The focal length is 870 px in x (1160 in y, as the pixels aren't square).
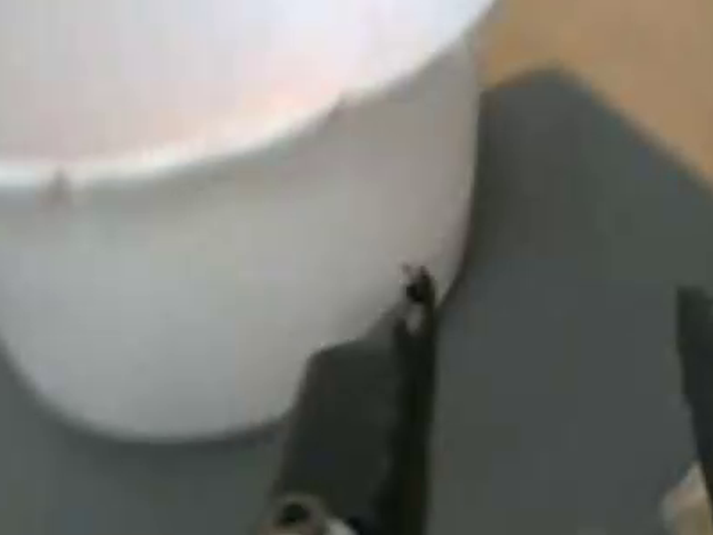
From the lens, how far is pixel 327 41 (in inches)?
16.14

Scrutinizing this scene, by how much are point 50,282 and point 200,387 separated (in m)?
0.05

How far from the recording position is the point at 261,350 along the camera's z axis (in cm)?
28.9

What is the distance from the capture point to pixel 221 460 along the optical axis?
11.93 inches

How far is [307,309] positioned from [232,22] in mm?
164

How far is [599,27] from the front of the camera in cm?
51.3

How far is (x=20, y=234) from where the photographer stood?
26.0 cm

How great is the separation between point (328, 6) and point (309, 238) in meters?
0.15

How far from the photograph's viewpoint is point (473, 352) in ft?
1.05

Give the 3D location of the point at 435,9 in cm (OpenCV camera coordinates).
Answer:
(3.4, -7.9, 36.1)

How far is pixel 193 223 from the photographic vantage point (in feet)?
0.84

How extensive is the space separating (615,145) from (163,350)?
9.29 inches

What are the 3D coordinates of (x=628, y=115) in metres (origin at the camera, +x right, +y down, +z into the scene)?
(0.141, -0.059, 0.438)

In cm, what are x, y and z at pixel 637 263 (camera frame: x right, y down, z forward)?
(11.5, -0.2, 34.4)

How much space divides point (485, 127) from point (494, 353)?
0.15m

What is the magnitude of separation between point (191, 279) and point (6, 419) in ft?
0.39

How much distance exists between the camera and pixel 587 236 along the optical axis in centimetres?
36.2

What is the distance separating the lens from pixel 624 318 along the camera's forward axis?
1.047ft
